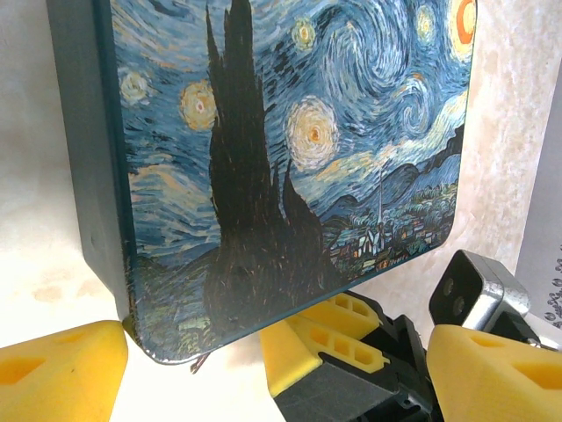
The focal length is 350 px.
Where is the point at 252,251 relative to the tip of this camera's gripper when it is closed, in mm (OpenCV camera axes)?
(-8, -23, 9)

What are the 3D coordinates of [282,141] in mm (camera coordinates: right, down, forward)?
(2, -21, 102)

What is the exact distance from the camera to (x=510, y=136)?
0.436 meters

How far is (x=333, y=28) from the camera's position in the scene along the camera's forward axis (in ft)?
0.350

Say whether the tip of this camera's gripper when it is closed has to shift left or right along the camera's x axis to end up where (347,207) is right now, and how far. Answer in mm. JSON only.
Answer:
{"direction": "right", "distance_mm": 26}

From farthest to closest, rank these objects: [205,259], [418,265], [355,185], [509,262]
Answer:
[509,262]
[418,265]
[355,185]
[205,259]

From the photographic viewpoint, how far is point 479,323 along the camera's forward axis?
156mm

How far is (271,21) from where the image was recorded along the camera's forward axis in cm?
9.2

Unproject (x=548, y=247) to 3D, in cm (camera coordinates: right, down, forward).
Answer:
(46.3, 5.7, 57.8)

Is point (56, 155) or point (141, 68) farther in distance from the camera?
point (56, 155)

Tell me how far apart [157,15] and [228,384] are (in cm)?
19.4

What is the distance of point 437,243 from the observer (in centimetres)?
17.8

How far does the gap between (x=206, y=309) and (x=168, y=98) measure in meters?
0.056

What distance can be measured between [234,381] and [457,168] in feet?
0.568

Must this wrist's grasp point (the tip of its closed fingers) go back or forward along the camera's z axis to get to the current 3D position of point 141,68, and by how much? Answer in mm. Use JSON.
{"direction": "back", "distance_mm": 20}

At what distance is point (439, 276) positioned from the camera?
36.5 cm

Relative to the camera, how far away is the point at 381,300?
299 millimetres

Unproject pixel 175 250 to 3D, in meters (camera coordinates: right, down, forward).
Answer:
(-0.025, 0.009, 0.087)

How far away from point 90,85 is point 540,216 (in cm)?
71.2

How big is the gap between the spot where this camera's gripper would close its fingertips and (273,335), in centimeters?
8.1

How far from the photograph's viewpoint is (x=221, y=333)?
3.98 inches

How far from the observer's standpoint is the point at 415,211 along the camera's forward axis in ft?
0.519

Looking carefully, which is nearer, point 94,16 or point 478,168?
point 94,16

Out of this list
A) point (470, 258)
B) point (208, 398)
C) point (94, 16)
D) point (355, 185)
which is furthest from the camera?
point (208, 398)

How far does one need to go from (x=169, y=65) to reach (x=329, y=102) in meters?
0.053

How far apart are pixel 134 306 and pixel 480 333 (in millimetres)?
85

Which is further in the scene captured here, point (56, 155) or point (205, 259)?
point (56, 155)
